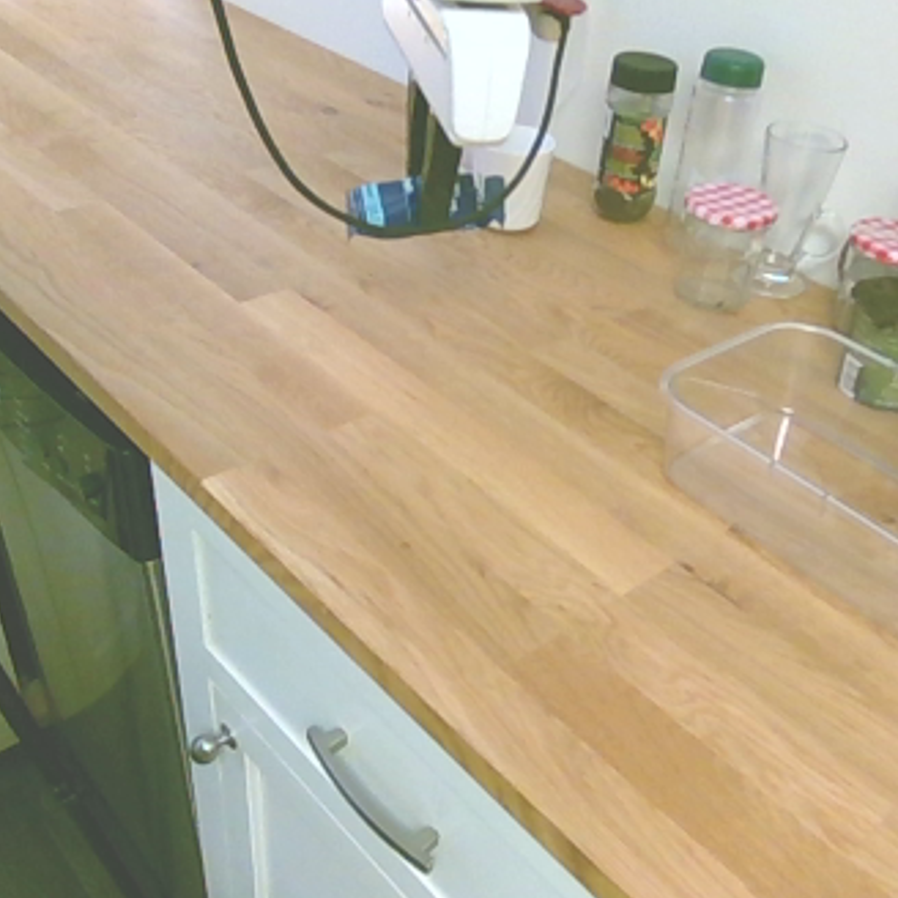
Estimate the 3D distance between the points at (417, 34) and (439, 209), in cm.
11.5
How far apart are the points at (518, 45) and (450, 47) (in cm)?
3.9
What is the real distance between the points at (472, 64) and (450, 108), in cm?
2.7
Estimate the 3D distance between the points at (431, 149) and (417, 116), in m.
0.041
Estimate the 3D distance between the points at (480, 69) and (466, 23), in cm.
2.5
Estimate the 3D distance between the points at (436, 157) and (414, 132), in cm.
4.0
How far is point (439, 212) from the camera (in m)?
0.739
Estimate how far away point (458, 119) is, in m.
0.610
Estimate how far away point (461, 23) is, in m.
0.584
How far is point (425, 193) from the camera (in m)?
0.722
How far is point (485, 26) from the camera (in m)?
0.588
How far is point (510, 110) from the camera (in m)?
0.616
